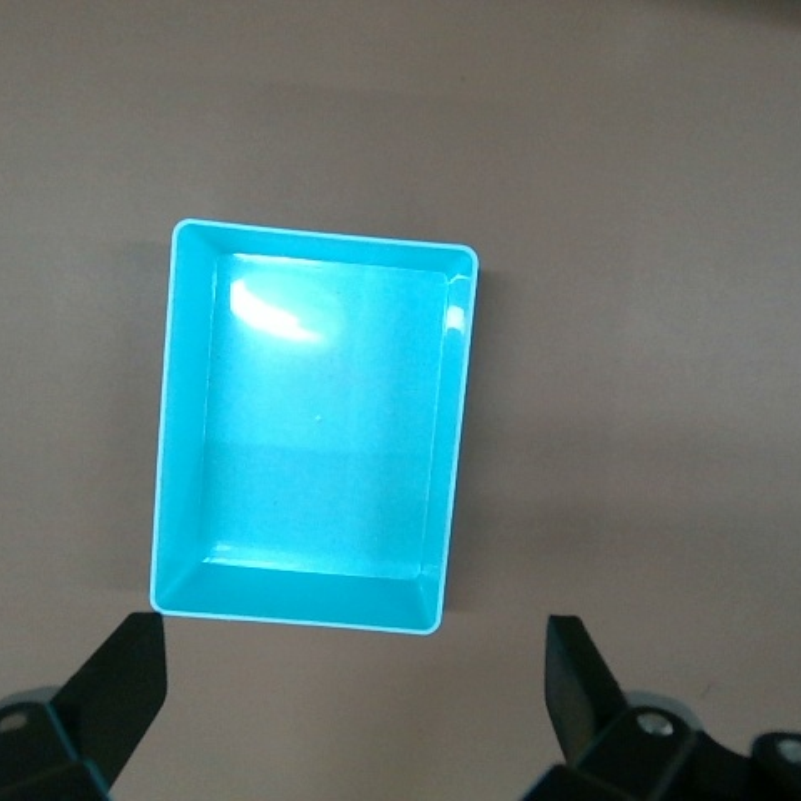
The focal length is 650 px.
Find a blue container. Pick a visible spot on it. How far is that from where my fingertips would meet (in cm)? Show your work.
Where the fingertips would meet: pixel (355, 652), depth ~ 16.4 cm
Blue container: pixel (311, 428), depth ~ 62.2 cm
Ahead = object depth - fingertip depth = 62.2 - 16.4 = 45.8 cm
Right of the fingertips ~ -7.1 cm
Down from the fingertips ~ -4.3 cm
Straight-line distance = sqrt(ahead**2 + right**2 + down**2) = sqrt(45.8**2 + (-7.1)**2 + (-4.3)**2) = 46.5 cm
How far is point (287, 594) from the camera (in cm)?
58.2
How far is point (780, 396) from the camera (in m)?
0.64
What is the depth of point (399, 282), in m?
0.61
